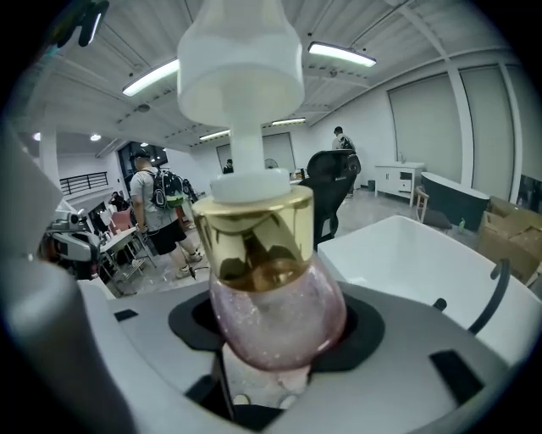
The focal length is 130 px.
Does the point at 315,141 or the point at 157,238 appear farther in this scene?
the point at 315,141

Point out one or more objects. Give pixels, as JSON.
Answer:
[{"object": "faucet", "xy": [499, 294]}, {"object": "pink glittery bottle", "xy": [276, 313]}]

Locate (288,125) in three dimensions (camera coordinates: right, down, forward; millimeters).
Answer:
(672, -4026, 4968)

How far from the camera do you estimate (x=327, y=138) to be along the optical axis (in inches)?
170.84

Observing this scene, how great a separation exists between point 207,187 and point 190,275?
445.8cm

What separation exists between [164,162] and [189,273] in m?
5.78

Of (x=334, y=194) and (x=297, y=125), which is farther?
(x=297, y=125)

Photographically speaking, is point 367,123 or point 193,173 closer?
point 367,123

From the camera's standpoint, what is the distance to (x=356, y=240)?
25.18 inches

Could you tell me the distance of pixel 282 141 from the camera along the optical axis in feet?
16.97

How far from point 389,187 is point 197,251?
3.89 m

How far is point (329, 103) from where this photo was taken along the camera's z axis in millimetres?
3210

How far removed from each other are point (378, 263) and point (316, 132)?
6.05m

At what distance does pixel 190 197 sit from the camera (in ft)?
9.19

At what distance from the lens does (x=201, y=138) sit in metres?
3.41

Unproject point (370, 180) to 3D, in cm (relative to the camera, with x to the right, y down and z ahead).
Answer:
(260.4, -96.1, 289.0)

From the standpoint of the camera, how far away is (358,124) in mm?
2800

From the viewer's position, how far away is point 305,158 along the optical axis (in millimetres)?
5488
